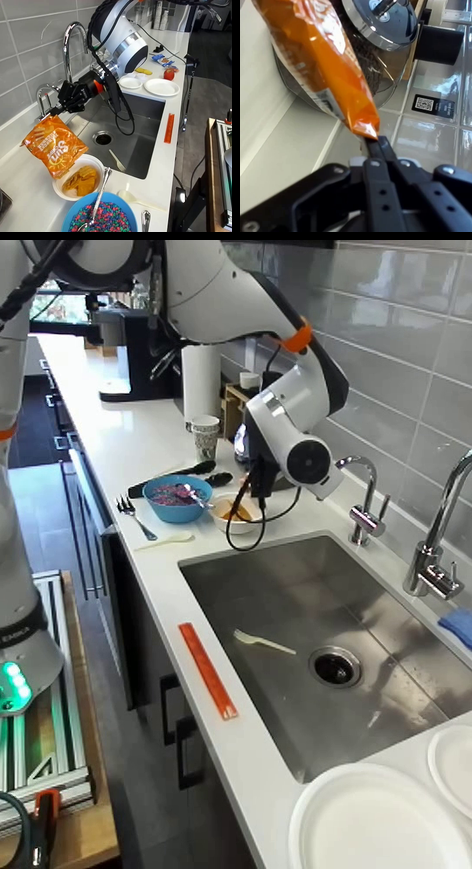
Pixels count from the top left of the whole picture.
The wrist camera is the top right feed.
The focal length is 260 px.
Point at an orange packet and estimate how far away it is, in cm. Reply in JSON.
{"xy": [325, 70], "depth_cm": 13.5}
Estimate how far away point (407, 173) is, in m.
0.120
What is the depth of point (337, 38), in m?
0.143
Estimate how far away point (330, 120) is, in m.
0.491
